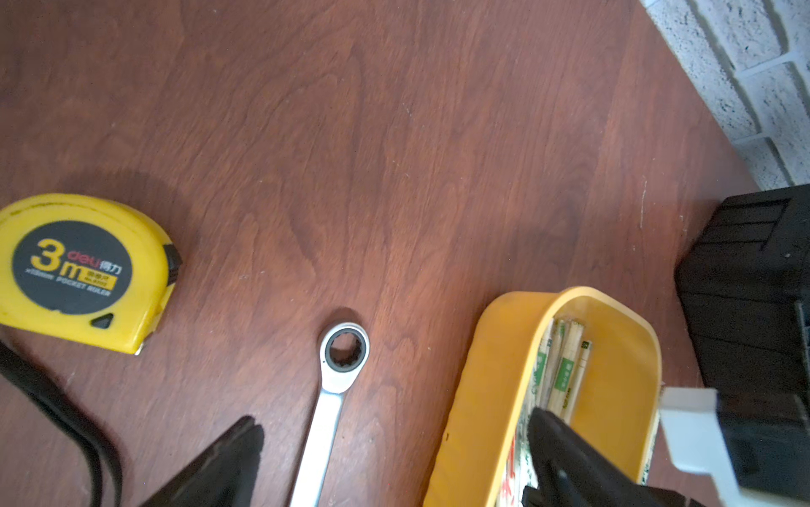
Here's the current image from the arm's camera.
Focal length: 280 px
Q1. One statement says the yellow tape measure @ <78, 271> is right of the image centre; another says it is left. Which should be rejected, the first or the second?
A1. the first

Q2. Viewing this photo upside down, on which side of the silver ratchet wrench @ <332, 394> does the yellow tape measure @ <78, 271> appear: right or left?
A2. right

